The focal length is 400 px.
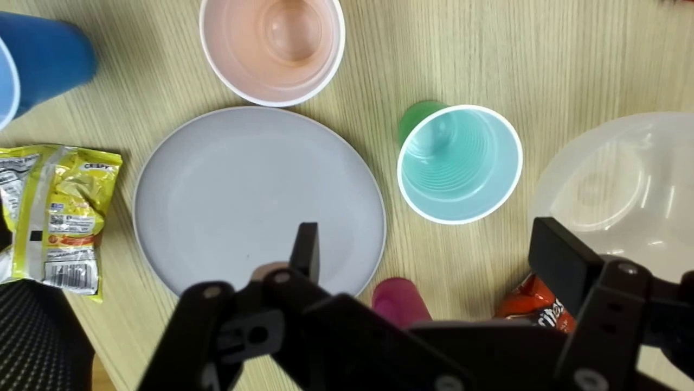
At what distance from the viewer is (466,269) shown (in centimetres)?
46.2

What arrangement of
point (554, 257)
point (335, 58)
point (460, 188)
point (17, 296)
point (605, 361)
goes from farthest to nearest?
1. point (17, 296)
2. point (460, 188)
3. point (335, 58)
4. point (554, 257)
5. point (605, 361)

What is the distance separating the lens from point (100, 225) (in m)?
0.40

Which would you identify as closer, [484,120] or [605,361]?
[605,361]

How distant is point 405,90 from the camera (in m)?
0.38

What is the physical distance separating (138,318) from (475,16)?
50.0 centimetres

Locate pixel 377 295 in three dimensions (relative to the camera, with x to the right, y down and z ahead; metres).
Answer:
(0.032, 0.114, 0.454)

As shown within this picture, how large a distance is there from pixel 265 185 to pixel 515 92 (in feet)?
0.87

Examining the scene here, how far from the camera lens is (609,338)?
0.274 ft

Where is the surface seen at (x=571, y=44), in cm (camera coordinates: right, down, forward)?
(20.6, -14.1, 37.0)

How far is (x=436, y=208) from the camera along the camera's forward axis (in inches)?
12.98

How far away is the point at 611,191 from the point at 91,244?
53.7cm

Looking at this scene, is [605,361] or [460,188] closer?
[605,361]

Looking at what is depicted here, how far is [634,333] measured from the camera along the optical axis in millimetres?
85

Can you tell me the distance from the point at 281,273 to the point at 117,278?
0.43 metres

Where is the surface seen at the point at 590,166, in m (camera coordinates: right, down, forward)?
(0.251, -0.030, 0.415)

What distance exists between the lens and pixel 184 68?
1.229 feet

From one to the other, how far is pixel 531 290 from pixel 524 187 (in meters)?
0.12

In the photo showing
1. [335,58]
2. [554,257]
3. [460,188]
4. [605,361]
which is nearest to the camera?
[605,361]

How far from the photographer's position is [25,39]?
275 millimetres

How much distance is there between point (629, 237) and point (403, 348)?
0.47 m

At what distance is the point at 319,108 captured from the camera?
0.39 metres
